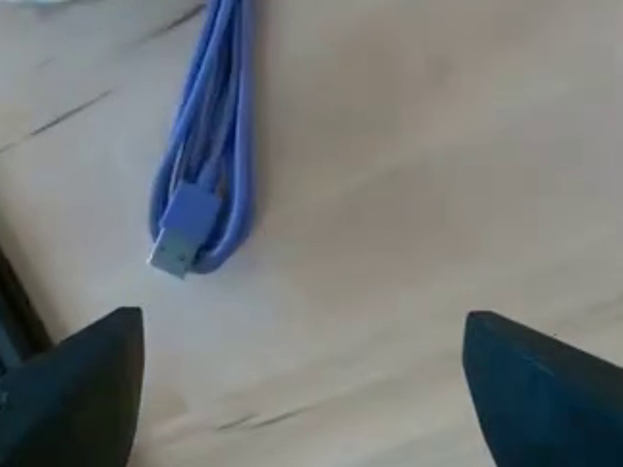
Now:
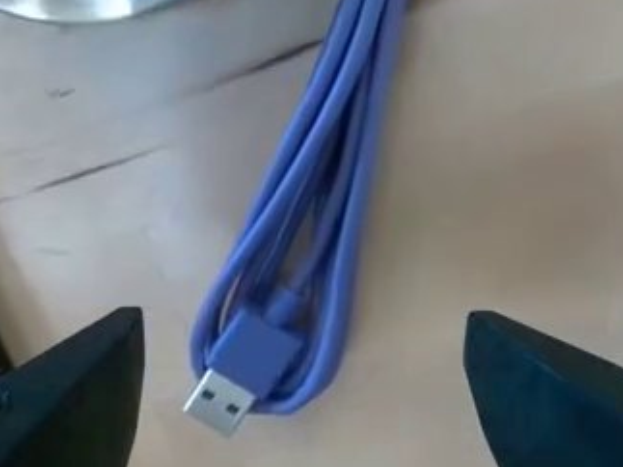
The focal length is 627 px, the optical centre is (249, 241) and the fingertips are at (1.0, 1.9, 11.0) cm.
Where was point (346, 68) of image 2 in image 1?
[222, 8]
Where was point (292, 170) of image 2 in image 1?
[197, 83]
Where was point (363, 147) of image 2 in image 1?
[241, 59]
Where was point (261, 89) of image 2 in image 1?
[174, 43]
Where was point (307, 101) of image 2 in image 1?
[200, 36]
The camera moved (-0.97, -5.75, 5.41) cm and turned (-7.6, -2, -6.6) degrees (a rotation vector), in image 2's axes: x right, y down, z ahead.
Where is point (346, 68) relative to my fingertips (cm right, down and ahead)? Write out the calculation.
Match in image 1: (222, 8)
Lens distortion: small
Corrected for the turn = (222, 8) rotated by (7.6, 2, 6.6) degrees = (276, -92)
Shift in y = -92 - 68 = -160 px
Pixels from centre = -92 - 241 = -333 px
Depth = (focal length * move down - pixels from centre * move ahead) / shift = (627 * (-5.75) - (-333) * 5.41) / (-160) = (-3605.25 - (-1801.53)) / (-160) = -1803.72 / (-160) = 11.3 cm
Right of the camera = (x - centre x) * depth / focal length = (346 - 249) * 11.3 / 627 = 1.7 cm
Down from the camera = (y - centre y) * depth / focal length = (68 - 241) * 11.3 / 627 = -3.1 cm
Offset = (right, down, depth) - fingertips = (1.7, -3.1, 11.3) - (1.0, 1.9, 11.0) = (0.7, -5.0, 0.3) cm
Is that point where the fingertips would close? no
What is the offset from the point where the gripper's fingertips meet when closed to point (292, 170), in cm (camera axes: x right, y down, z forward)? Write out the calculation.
Match in image 1: (197, 83)
Lens distortion: small
Corrected for the turn = (197, 83) rotated by (7.6, 2, 6.6) degrees = (241, -12)
Shift in y = -12 - 170 = -182 px
Pixels from centre = -12 - 241 = -253 px
Depth = (focal length * move down - pixels from centre * move ahead) / shift = (627 * (-5.75) - (-253) * 5.41) / (-182) = (-3605.25 - (-1368.73)) / (-182) = -2236.52 / (-182) = 12.3 cm
Right of the camera = (x - centre x) * depth / focal length = (292 - 249) * 12.3 / 627 = 0.8 cm
Down from the camera = (y - centre y) * depth / focal length = (170 - 241) * 12.3 / 627 = -1.4 cm
Offset = (right, down, depth) - fingertips = (0.8, -1.4, 12.3) - (1.0, 1.9, 11.0) = (-0.2, -3.3, 1.3) cm
Is that point where the fingertips would close? no
